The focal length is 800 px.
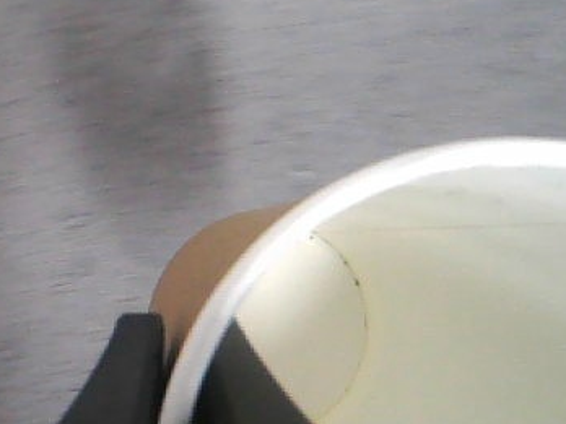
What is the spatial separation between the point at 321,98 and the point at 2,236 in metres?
0.143

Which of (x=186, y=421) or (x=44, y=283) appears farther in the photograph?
(x=44, y=283)

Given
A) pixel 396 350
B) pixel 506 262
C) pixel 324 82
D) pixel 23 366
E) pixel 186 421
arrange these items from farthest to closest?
pixel 324 82, pixel 23 366, pixel 396 350, pixel 506 262, pixel 186 421

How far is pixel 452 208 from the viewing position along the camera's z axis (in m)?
0.137

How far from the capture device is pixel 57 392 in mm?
291

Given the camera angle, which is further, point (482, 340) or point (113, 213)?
point (113, 213)

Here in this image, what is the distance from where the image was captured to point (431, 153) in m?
0.096

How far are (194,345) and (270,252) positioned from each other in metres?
0.015

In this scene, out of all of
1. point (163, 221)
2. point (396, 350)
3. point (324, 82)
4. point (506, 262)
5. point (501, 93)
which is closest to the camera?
point (506, 262)

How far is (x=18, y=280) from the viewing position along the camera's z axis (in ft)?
0.957

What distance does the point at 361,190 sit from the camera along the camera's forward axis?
0.302 feet

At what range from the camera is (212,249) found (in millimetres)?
120

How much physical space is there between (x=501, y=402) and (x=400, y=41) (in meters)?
0.230

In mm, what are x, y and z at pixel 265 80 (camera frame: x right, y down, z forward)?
(-7, -55, 335)

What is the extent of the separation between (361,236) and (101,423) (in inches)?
4.47

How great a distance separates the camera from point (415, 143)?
0.349 metres

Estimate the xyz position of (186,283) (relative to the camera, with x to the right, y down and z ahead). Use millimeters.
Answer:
(-14, 11, 119)

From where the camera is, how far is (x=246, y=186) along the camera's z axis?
12.79 inches

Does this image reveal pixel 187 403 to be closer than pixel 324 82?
Yes

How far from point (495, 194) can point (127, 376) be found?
0.058 m

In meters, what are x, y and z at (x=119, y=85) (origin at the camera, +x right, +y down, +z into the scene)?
(-0.066, -0.051, 0.315)

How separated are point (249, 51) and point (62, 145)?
89mm

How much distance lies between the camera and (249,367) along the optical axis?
0.321 ft
